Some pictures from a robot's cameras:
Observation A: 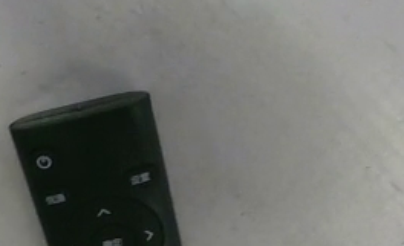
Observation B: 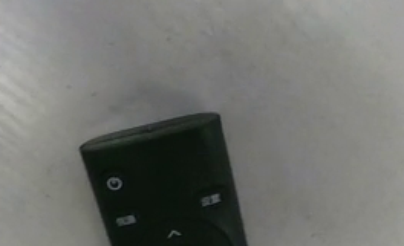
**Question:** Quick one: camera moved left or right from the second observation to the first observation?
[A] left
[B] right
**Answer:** [B] right

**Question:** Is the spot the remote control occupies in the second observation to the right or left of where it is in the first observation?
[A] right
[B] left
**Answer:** [A] right

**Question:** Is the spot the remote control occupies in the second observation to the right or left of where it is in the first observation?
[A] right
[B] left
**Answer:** [A] right

